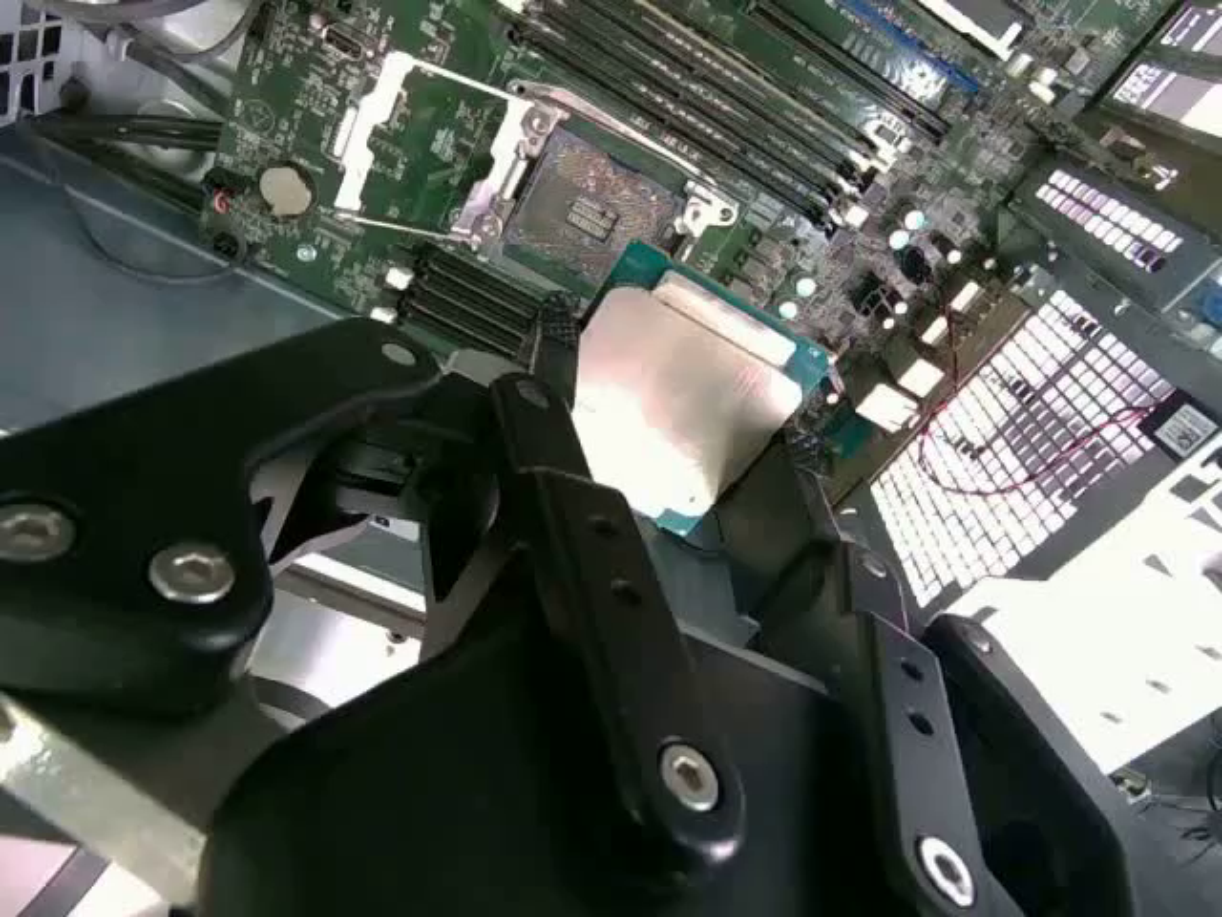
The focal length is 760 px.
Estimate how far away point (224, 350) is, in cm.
28.1
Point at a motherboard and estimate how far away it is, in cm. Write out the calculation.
Pixel: (821, 153)
Opposite edges: (203, 228), (999, 228)
Size in the image = 999 − 203 = 796 px
True size ≈ 33.1 cm
Depth = focal length × true size / size in the image = 760 × 33.1 / 796 = 31.6 cm
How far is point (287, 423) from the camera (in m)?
0.08
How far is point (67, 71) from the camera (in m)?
0.29
